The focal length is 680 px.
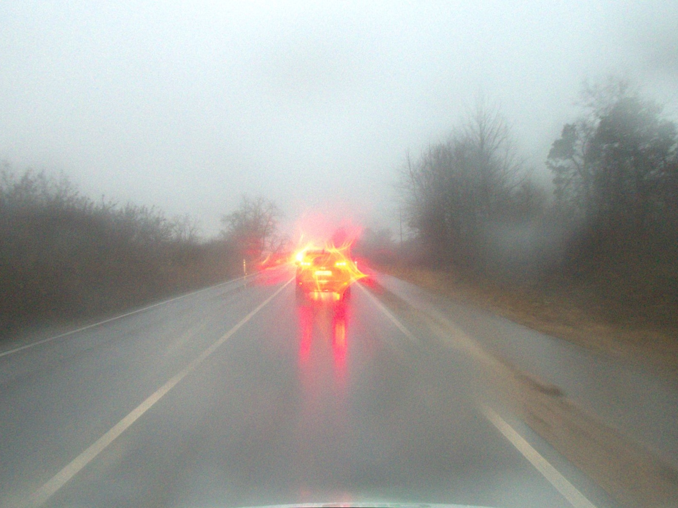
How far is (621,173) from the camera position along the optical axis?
1295 inches

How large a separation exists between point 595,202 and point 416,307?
17694 millimetres

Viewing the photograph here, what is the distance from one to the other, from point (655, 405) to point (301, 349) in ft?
44.8

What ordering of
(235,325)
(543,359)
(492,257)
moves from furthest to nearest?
(492,257) → (235,325) → (543,359)

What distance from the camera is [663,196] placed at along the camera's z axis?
75.6ft

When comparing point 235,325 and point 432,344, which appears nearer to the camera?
point 432,344

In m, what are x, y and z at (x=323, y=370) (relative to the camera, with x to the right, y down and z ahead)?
(-0.45, 3.31, 20.45)

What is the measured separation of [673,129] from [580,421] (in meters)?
24.2

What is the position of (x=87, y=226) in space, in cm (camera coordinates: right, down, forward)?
(-1317, -139, 3594)

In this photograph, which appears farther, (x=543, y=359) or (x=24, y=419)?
(x=543, y=359)

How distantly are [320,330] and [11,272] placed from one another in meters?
10.7

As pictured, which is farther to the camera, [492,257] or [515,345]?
[492,257]

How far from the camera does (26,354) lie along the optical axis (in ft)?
37.5

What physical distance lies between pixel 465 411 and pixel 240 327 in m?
7.85

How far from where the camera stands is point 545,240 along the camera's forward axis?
37586 millimetres

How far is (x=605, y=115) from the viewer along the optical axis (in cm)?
2843

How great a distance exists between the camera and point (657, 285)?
1410cm

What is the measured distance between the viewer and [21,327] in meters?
21.1

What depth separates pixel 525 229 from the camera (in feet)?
139

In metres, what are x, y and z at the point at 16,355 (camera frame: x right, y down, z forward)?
(-5.27, 1.58, 11.21)

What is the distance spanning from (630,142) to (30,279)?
2358 cm

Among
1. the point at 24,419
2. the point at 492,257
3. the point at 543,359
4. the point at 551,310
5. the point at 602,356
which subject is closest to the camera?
the point at 24,419

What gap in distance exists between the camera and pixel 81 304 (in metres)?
25.5
